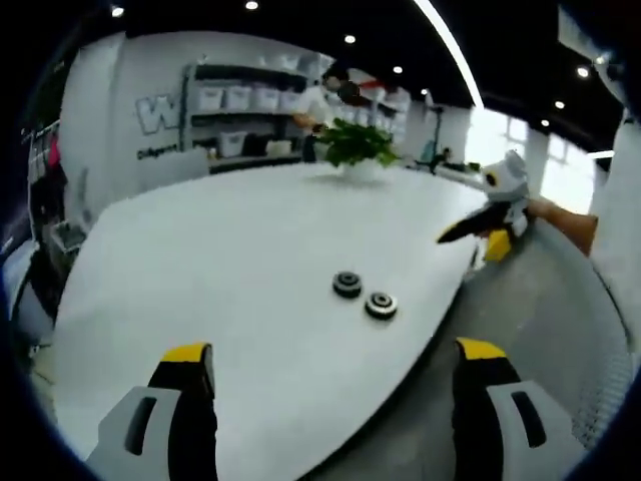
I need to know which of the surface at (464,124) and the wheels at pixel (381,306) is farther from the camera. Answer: surface at (464,124)
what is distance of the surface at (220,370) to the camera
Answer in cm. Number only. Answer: 17.9
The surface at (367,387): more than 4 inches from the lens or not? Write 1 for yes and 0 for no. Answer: 1
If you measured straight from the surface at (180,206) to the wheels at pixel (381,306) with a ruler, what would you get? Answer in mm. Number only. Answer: 670
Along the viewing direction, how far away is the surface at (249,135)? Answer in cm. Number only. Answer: 207.4
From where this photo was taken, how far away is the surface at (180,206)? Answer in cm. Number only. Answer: 57.5
